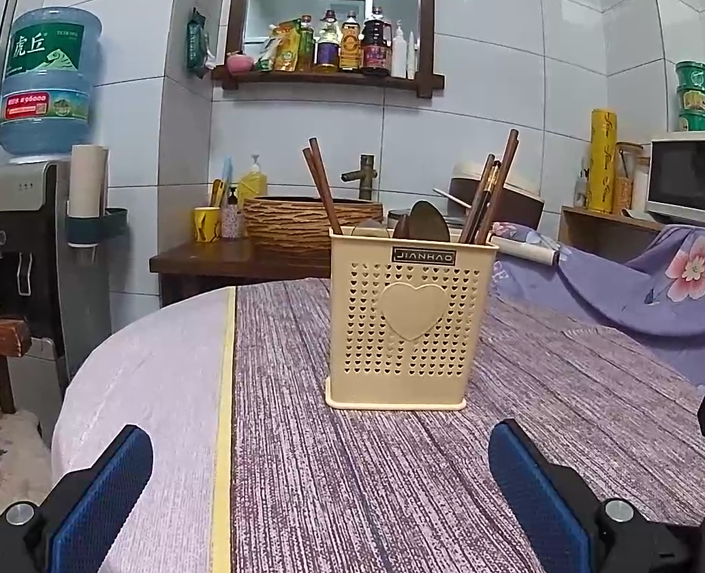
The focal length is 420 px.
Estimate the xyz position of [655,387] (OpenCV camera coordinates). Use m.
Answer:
(0.391, 0.122, 0.420)

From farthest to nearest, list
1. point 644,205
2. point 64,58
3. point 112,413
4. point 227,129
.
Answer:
point 227,129
point 644,205
point 64,58
point 112,413

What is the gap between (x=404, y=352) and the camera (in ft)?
1.17

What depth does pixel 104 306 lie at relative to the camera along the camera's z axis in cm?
103.1

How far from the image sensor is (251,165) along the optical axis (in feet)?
4.49

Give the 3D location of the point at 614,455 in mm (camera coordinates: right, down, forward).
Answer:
(231, 142, 290)

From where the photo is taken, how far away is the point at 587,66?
50.63 inches

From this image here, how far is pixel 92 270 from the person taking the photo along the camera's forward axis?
0.94 m

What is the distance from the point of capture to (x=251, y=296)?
25.42 inches

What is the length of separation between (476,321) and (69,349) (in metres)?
0.95

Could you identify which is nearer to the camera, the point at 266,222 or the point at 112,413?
the point at 112,413

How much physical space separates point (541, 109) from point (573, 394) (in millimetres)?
1290

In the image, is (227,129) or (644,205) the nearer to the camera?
(644,205)

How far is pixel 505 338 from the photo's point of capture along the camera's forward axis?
1.867ft

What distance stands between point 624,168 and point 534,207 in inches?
15.96

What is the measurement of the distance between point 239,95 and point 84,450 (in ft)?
4.38

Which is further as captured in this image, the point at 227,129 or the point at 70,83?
the point at 227,129

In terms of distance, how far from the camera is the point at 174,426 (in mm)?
307

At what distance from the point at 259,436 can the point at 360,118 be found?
4.086 feet

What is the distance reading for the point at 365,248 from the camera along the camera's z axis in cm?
32.9

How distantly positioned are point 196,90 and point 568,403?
1284 mm

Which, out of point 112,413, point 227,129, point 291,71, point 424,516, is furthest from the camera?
point 227,129

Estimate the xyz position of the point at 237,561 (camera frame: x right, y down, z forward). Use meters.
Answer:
(-0.061, 0.151, 0.187)
